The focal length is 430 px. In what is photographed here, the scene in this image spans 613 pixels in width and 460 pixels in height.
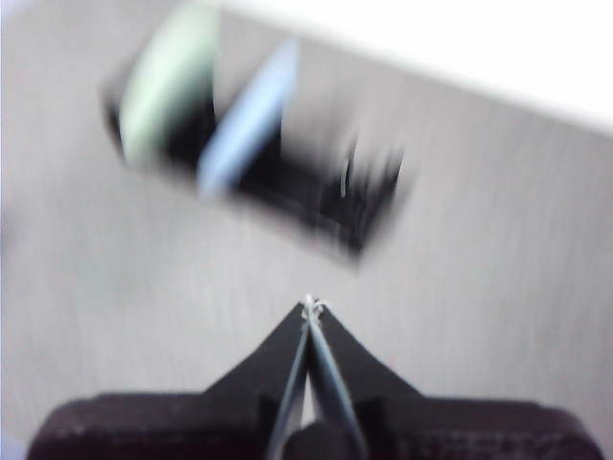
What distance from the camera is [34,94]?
712mm

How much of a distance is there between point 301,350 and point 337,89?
690 mm

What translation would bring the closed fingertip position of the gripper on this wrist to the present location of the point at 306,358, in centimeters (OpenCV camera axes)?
(-0.2, 0.9, -1.9)

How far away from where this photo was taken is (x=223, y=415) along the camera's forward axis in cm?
5.5

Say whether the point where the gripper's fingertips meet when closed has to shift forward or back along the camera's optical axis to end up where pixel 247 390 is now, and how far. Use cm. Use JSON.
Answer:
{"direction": "back", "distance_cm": 5.4}

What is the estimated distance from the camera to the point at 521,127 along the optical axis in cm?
69.6

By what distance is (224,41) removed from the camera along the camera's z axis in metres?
0.791

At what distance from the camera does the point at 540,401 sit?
0.472 m

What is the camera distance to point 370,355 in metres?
0.095

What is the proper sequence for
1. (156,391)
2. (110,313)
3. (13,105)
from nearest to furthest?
(156,391), (110,313), (13,105)

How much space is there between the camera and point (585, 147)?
26.66 inches

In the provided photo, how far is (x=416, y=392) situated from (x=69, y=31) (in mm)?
936

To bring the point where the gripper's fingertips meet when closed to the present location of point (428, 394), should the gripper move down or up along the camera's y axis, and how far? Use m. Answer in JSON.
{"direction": "down", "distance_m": 0.156}

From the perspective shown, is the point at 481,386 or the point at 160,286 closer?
the point at 481,386

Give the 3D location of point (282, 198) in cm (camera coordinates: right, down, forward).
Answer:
(-4.5, -4.2, 60.6)

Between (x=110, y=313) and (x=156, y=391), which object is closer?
(x=156, y=391)

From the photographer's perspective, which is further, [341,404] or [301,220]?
[301,220]

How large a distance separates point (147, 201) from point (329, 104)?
0.328m

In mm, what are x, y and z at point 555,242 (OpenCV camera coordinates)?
(323, 19, 583)

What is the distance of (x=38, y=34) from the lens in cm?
78.6

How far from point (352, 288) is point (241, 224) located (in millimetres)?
175

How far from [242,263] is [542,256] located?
39.3 cm

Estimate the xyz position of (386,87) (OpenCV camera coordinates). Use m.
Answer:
(0.124, -0.241, 0.741)

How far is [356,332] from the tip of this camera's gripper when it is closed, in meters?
0.395

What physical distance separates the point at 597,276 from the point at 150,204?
1.964 feet

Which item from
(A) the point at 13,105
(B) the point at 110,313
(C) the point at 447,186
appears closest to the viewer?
(B) the point at 110,313

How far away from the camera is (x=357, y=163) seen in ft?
2.156
